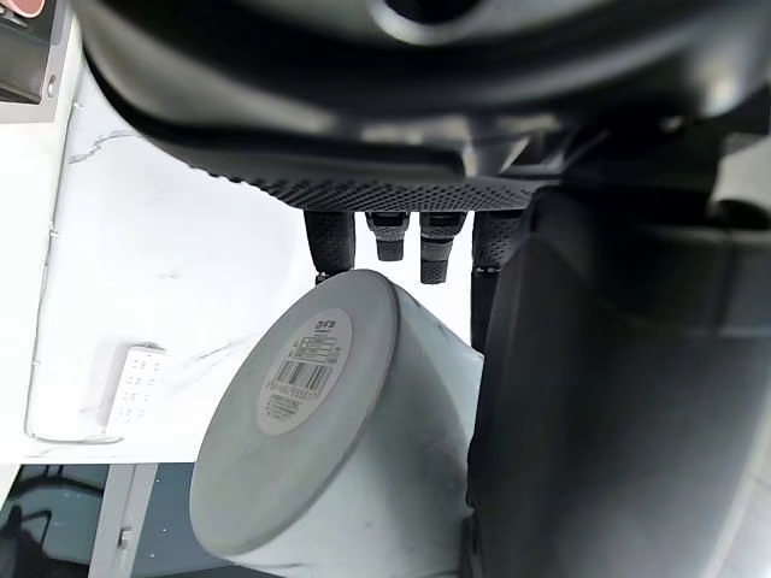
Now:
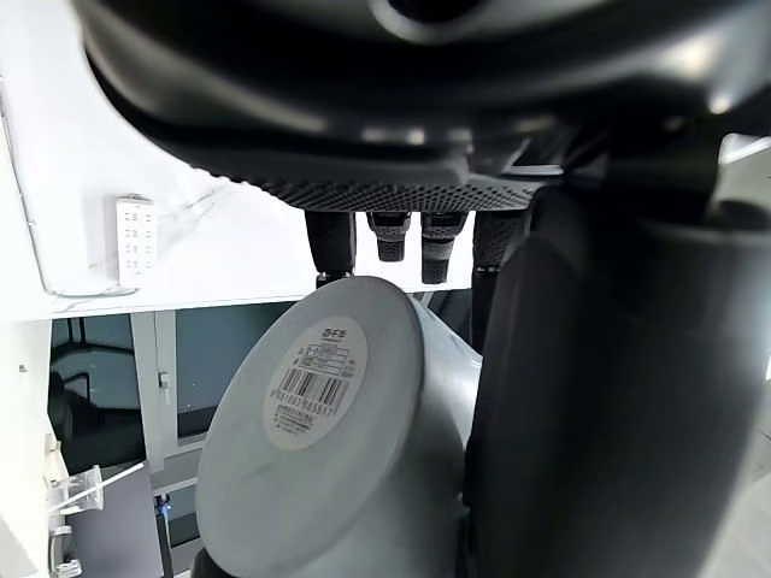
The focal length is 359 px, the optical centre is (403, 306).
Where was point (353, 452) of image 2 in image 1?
moved
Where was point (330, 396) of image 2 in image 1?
moved
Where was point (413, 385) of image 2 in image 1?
moved
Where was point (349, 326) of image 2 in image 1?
moved
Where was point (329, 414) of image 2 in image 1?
moved
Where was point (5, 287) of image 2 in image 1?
out of view
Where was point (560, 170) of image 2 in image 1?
on the gripper
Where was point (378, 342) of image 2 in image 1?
moved
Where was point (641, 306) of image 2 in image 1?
on the gripper
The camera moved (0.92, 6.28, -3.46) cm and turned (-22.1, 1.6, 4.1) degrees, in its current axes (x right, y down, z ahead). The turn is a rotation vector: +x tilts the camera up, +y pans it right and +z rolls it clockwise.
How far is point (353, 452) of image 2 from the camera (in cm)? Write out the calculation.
Match in image 1: it moved, so can't triangulate
Depth by eye ~ 6.9 cm
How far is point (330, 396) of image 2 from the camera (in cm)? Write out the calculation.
Match in image 1: it moved, so can't triangulate
Depth by eye ~ 7.9 cm
